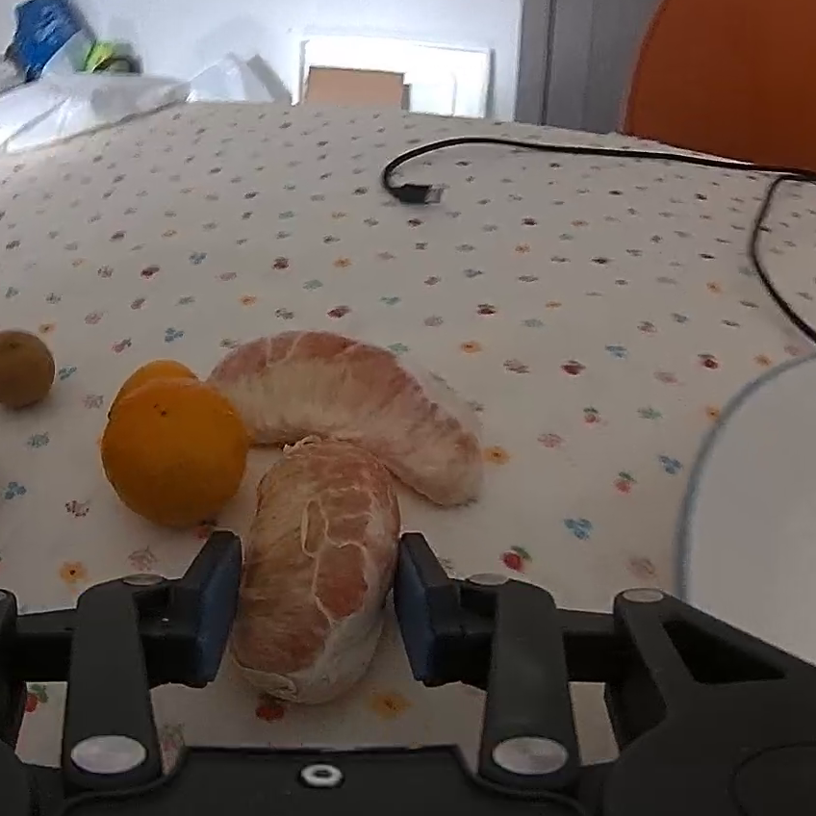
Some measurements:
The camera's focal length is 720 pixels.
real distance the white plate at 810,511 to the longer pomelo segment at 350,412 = 133 millimetres
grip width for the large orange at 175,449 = 41 millimetres
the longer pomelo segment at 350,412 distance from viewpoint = 203 millimetres
